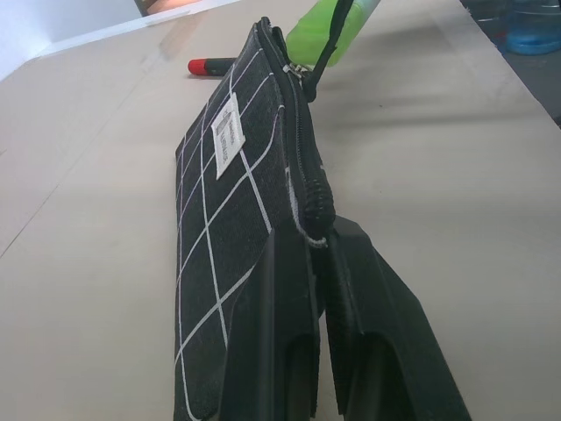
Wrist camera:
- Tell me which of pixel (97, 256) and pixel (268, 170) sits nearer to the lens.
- Pixel (268, 170).
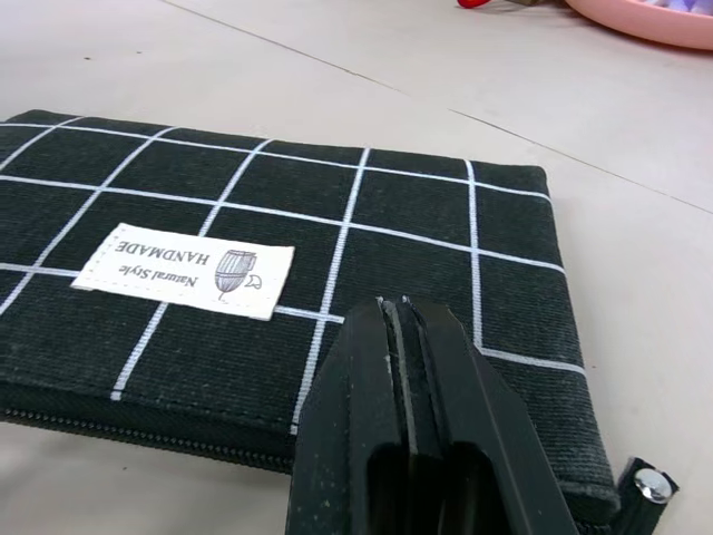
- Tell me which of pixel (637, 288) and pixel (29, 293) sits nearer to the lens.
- Pixel (29, 293).
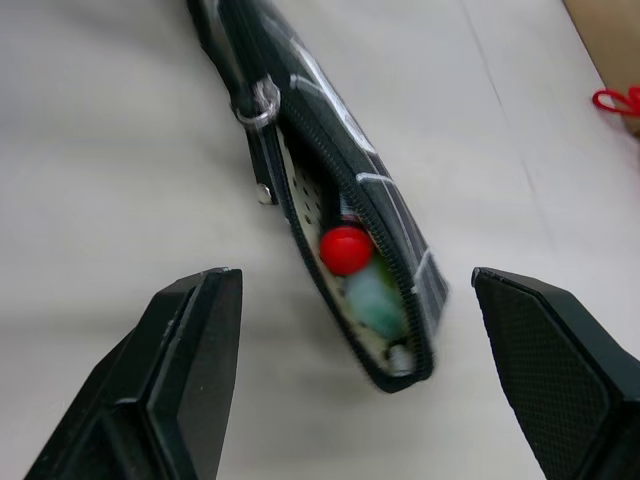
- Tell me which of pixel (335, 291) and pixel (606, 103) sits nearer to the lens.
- Pixel (335, 291).
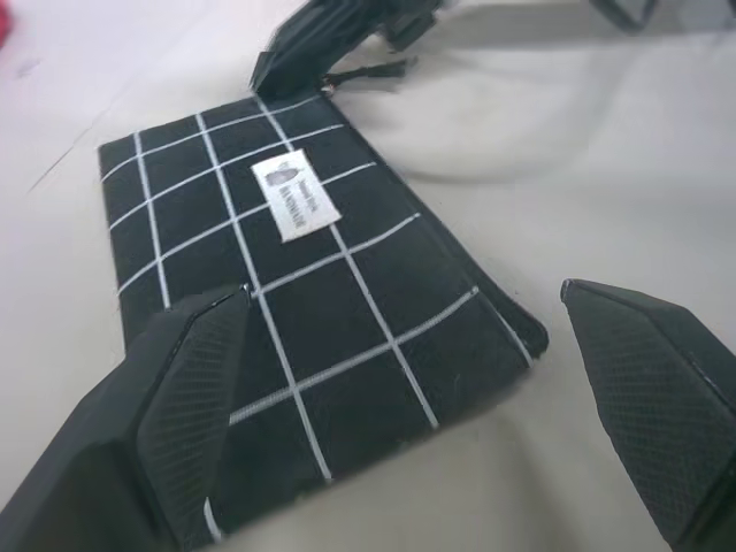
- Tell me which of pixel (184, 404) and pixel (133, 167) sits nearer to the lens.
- Pixel (184, 404).
